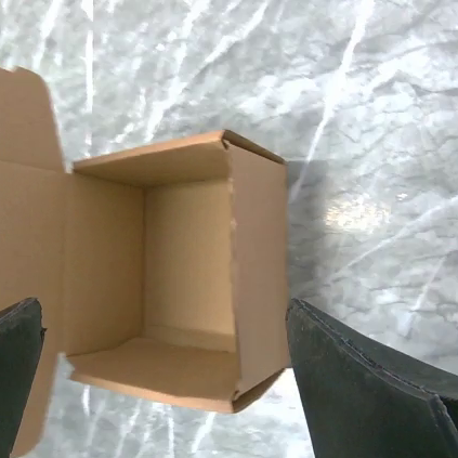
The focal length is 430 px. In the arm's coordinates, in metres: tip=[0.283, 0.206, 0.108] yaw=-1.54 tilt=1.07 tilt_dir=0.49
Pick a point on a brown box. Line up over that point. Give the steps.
Brown box: pixel (149, 253)
Where the gripper would land: (267, 299)
Offset right in the image ≈ -0.093 m
Offset up in the image ≈ 0.025 m
Image right, in the arm's axes = (cos(yaw), sin(yaw)) = (cos(-1.54), sin(-1.54)) = (0.031, -1.000)
Image up, in the arm's axes = (-sin(yaw), cos(yaw)) = (1.000, 0.031)
Move = offset right × image right + offset up × image up = -0.093 × (0.031, -1.000) + 0.025 × (1.000, 0.031) = (0.022, 0.094) m
New position = tip + move = (0.283, 0.206) + (0.022, 0.094) = (0.305, 0.300) m
Distance to move = √(0.022² + 0.094²) = 0.097 m
Already lined up (within 0.02 m)? 0.097 ≥ 0.02, so no
